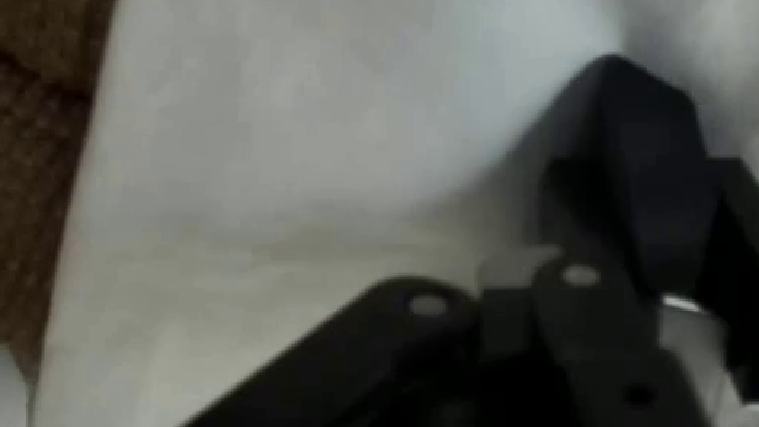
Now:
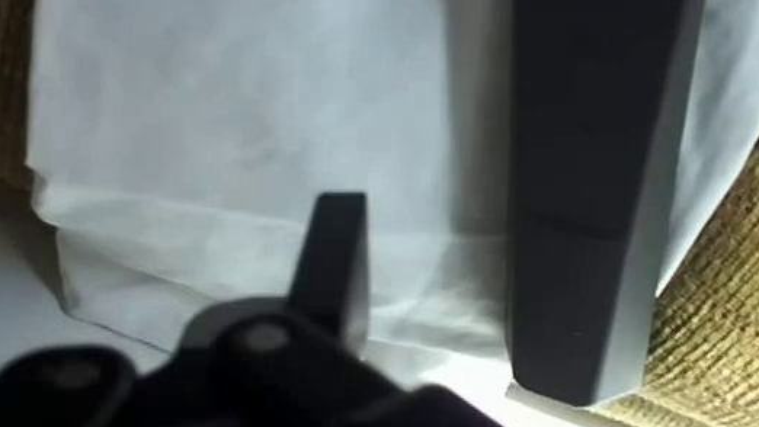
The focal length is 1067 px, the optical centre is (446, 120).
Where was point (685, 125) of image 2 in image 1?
out of view
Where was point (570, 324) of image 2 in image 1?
out of view
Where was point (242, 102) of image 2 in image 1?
hidden
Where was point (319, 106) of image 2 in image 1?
out of view
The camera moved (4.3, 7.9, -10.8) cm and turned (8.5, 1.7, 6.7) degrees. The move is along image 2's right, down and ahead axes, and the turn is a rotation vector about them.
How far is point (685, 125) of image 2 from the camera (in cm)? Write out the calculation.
Match in image 1: out of view, so can't triangulate
Estimated depth ≈ 27.5 cm
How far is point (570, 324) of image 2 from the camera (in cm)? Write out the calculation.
Match in image 1: out of view, so can't triangulate
Estimated depth ≈ 28.9 cm
